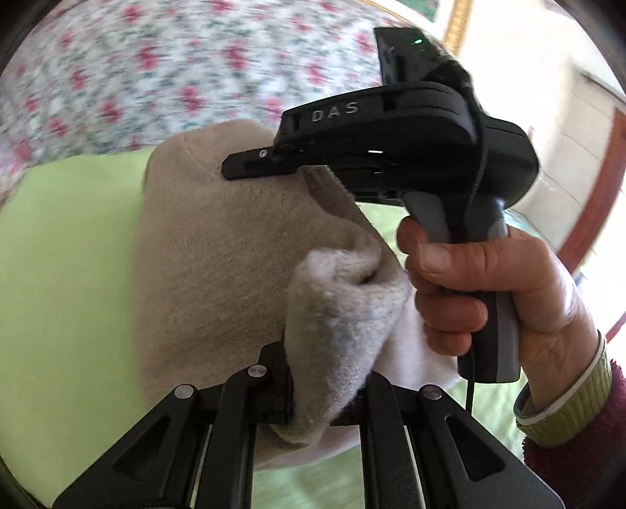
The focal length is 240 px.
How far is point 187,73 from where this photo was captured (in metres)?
0.263

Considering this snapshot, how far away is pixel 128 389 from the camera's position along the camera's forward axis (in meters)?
0.150

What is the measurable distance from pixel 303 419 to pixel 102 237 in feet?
1.046

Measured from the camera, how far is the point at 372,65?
0.371 metres

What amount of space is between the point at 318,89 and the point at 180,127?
0.847 feet

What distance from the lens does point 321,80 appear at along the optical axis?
35.9 cm

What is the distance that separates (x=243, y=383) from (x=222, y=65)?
0.437 metres

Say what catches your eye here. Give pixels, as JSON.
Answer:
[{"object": "small beige fleece garment", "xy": [204, 255]}, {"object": "light green sheet", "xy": [66, 250]}]

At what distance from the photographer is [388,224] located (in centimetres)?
35.7

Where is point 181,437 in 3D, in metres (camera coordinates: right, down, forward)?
(-0.033, 0.046, 0.044)

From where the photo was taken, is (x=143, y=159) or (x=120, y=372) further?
(x=143, y=159)

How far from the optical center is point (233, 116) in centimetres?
34.7

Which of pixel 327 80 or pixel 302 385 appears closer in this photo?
pixel 302 385

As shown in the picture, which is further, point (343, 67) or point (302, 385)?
point (343, 67)

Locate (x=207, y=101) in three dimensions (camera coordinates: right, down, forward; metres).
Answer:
(-0.172, -0.273, 0.318)

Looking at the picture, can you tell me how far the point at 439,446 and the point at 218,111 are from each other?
0.465 m

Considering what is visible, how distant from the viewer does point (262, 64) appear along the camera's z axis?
29.5 centimetres

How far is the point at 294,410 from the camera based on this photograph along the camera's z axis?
70 mm
